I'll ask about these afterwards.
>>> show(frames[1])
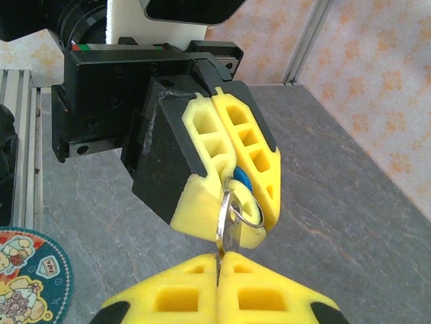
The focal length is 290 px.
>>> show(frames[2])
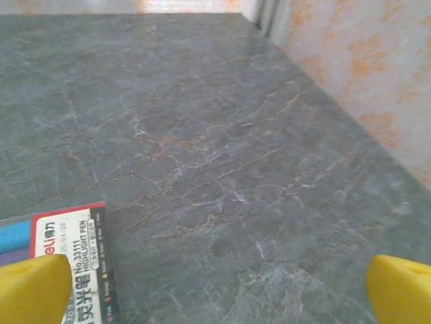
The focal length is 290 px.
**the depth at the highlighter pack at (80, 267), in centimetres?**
15.0 cm

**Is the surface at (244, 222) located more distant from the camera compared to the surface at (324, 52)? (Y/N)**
N

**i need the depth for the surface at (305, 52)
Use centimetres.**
44.1 cm

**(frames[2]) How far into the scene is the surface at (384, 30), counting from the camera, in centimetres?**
32.4 cm

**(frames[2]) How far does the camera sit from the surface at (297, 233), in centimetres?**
20.6 cm

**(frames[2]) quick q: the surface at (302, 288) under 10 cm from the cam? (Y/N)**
N

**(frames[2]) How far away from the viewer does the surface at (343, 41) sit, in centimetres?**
37.8 cm

